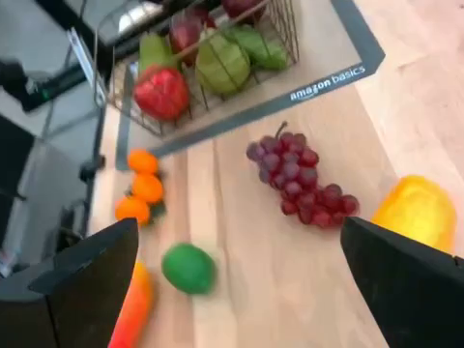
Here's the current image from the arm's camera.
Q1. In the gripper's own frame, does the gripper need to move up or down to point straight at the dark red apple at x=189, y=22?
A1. Move the gripper up.

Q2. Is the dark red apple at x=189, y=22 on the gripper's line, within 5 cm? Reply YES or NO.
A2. NO

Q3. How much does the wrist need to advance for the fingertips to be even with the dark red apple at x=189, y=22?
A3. About 42.2 cm along the axis.

